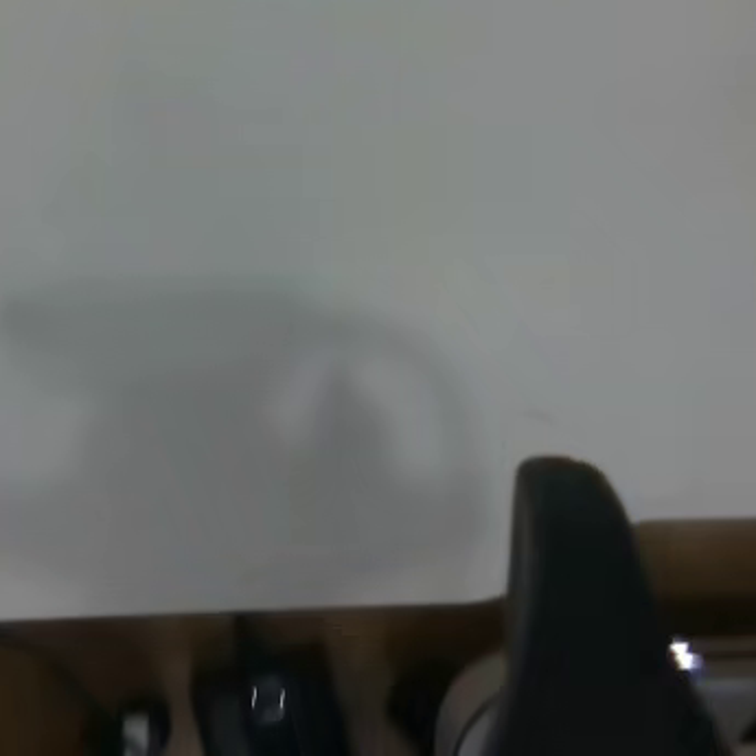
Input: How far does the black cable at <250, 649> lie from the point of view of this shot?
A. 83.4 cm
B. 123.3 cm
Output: B
